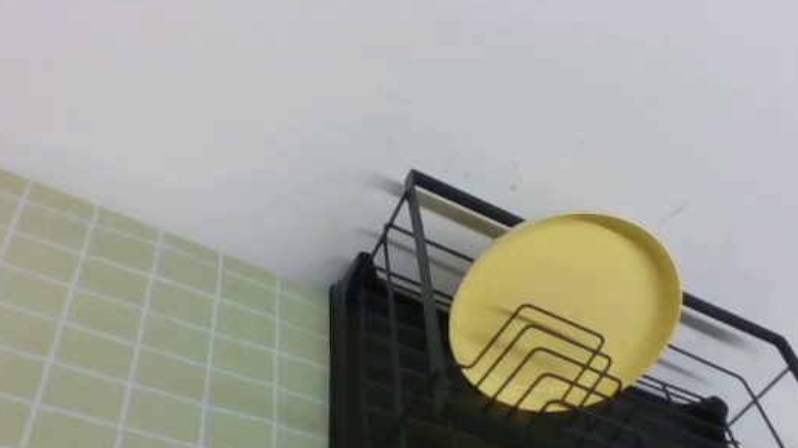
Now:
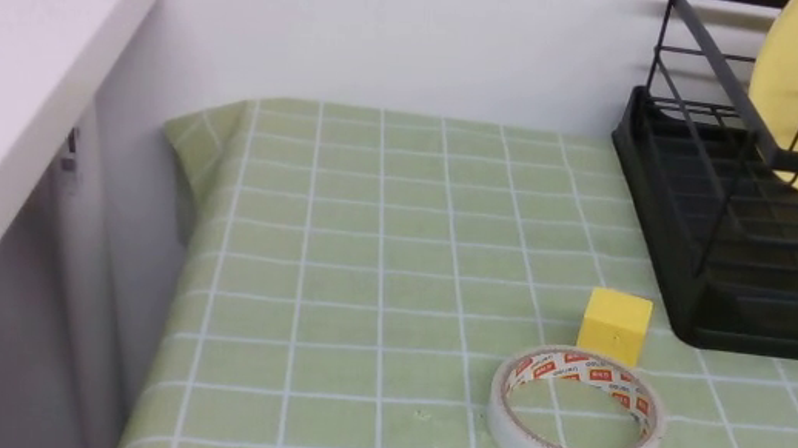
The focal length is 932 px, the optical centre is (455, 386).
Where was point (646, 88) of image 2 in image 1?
[370, 257]
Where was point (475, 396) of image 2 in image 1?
out of view
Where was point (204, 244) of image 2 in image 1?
out of view
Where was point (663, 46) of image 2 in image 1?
[393, 225]
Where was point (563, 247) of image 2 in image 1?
[245, 409]
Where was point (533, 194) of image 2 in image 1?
[232, 341]
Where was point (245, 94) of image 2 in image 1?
out of view
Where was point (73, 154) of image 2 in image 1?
out of view
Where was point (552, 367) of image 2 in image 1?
out of view
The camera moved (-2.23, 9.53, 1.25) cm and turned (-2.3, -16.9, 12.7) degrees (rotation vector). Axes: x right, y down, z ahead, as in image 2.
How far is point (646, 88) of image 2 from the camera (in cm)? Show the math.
Match in image 1: (370, 257)
Lens distortion: small
Without the rotation = (370, 257) rotated by (2.3, 16.9, -12.7) degrees = (614, 208)
Parallax in y = 208 − 88 = 120 px
Pixels from centre = 208 − 386 = -178 px
Depth = (focal length × move down − pixels from centre × move ahead) / parallax = (932 × 9.53 − (-178) × 1.25) / 120 = (8881.96 − (-222.5)) / 120 = 9104.46 / 120 = 75.9 cm
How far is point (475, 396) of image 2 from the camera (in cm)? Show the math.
Match in image 1: out of view, so can't triangulate
Depth by eye ≈ 50.4 cm
